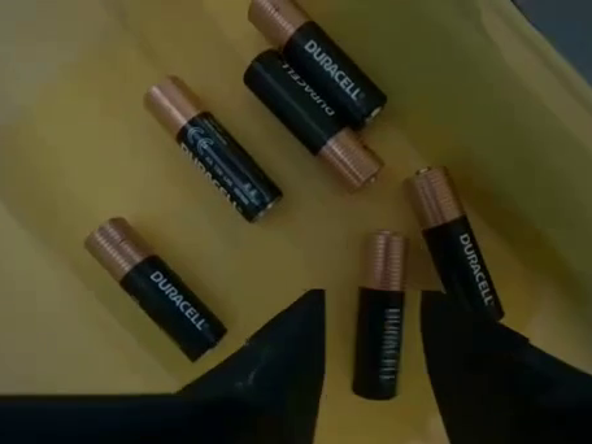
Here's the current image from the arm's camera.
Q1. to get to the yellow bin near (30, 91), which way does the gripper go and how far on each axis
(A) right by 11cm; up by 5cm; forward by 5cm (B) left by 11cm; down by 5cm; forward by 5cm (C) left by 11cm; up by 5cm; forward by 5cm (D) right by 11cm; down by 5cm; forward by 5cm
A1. C

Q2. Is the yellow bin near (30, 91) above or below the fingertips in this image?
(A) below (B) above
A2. B

